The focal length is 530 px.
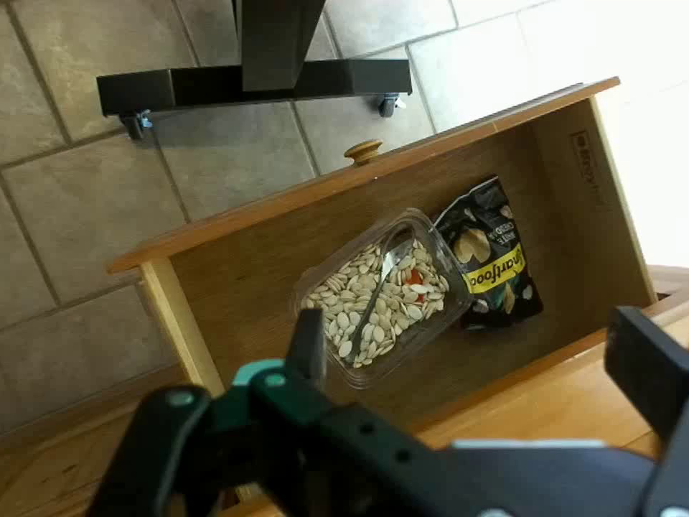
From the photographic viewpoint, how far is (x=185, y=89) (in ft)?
3.393

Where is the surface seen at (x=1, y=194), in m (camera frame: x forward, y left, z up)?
(1.101, 0.691, 0.130)

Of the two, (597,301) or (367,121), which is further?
(367,121)

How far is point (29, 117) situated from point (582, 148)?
3.483ft

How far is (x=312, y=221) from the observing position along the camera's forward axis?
61.4cm

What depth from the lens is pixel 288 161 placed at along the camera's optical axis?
3.962 ft

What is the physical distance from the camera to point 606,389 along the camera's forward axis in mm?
415

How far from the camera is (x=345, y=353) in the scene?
0.593m

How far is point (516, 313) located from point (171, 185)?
0.828m

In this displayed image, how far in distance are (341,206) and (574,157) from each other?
0.277m

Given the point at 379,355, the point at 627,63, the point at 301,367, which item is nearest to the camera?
the point at 301,367

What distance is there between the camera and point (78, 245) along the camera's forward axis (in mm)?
1130

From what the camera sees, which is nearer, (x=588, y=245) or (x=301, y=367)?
(x=301, y=367)

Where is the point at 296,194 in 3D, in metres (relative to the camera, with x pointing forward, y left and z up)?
(0.479, 0.043, 0.058)

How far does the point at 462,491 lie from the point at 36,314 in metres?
1.234

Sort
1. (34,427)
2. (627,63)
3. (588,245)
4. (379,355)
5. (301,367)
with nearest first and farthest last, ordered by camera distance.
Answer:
1. (301,367)
2. (379,355)
3. (588,245)
4. (34,427)
5. (627,63)

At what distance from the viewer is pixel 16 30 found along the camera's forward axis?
109.9 cm

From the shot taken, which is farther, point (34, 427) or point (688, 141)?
point (688, 141)

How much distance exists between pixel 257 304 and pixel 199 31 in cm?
81.0

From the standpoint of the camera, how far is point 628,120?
1370 mm

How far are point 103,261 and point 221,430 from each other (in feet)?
3.729

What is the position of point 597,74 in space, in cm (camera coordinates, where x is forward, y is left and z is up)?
(134.6, -66.0, 48.0)

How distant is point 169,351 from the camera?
117.0 cm
